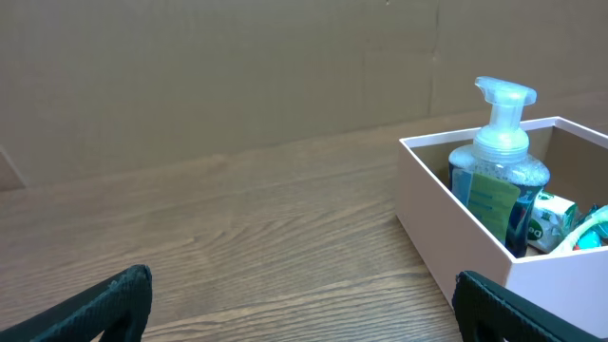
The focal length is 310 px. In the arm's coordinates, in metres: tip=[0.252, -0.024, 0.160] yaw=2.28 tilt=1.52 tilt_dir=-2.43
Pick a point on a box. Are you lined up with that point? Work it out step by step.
Box: at (446, 218)
Spot straight below the gripper: below the image
Error right in the image ≈ 0.107 m
Error up in the image ≈ 0.134 m
Image right, in the arm's axes = (cos(yaw), sin(yaw)) = (cos(2.28), sin(2.28)) = (-0.651, 0.759)
Image up, in the arm's axes = (-sin(yaw), cos(yaw)) = (-0.759, -0.651)
Move = error right * image right + error up * image up = 0.107 * (-0.651, 0.759) + 0.134 * (-0.759, -0.651) = (-0.171, -0.006) m
Goal = tip + move = (0.252, -0.024) + (-0.171, -0.006) = (0.081, -0.030) m
Distance to move = sqrt((-0.171)^2 + (-0.006)^2) = 0.171 m
Lined up (within 0.02 m)? 0.171 >= 0.02, so no
